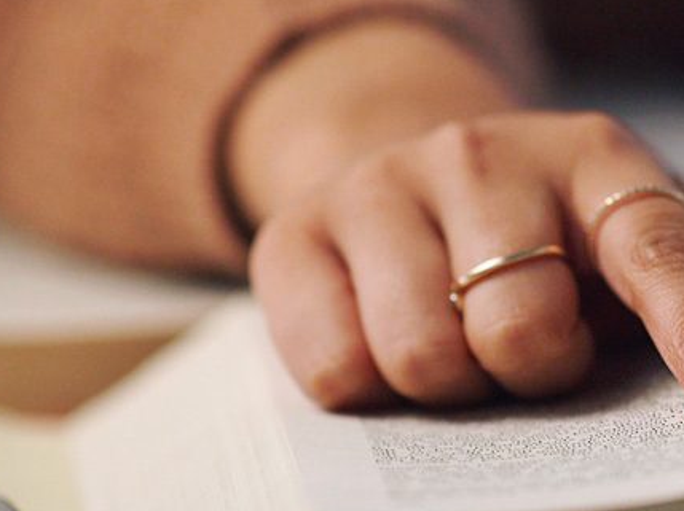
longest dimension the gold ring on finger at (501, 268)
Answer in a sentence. That's around 2.0cm.
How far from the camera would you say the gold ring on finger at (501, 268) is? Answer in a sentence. It's 48.3cm away.
